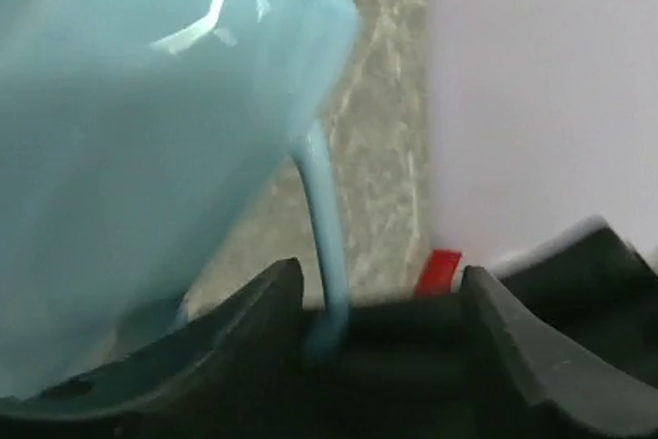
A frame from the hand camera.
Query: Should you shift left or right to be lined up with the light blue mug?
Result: left
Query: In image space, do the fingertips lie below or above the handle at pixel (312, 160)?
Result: below
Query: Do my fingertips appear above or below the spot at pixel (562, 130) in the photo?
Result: below
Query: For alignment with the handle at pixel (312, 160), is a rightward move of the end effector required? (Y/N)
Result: N
